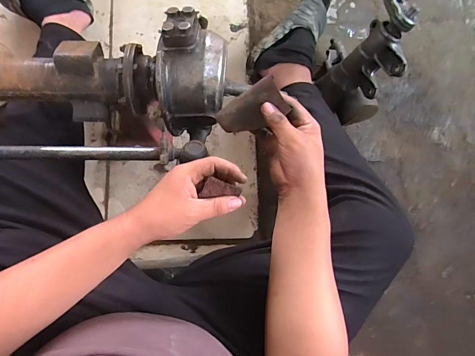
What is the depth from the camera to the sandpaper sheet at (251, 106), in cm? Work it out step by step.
Opposite edges: (224, 130), (280, 93)
Real span parallel to the image plane ≈ 9.5 cm
Span in the image = √((280 − 224)² + (130 − 93)²) = 67 px
Focal length ≈ 330 px
Distance from the camera = focal length × real span ÷ span in the image = 330 × 9.5 ÷ 67 = 46.8 cm
